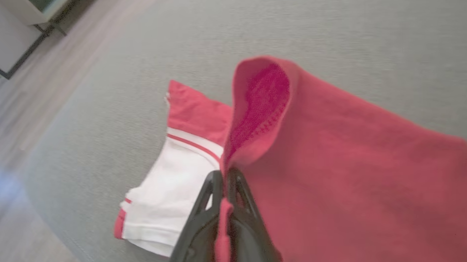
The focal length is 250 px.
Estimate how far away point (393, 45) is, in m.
0.221
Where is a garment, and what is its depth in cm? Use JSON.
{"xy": [155, 207], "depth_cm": 23.7}
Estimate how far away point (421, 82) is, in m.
0.194
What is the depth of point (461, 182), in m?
0.145
